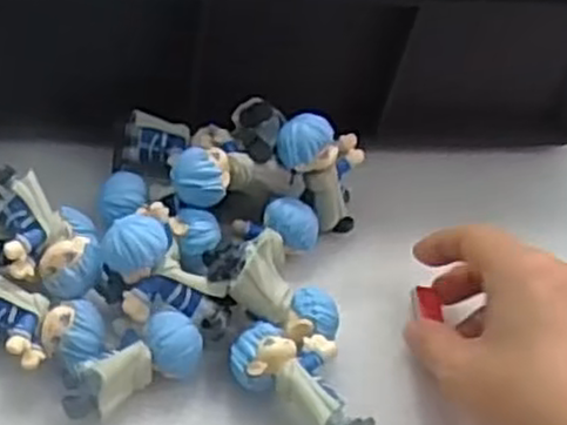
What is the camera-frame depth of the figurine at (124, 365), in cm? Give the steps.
Edges: (61, 400), (201, 333)
Physical span across the view ≈ 6.4 cm
Apparent span = √((201 − 61)² + (400 − 333)²) = 155 px
Focal length ≈ 850 px
Depth = focal length × physical span / apparent span = 850 × 6.4 / 155 = 35.1 cm
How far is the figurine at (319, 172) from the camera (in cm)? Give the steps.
Edges: (288, 119), (353, 227)
Physical span across the view ≈ 6.1 cm
Apparent span = √((353 − 288)² + (227 − 119)²) = 126 px
Depth = focal length × physical span / apparent span = 850 × 6.1 / 126 = 41.2 cm
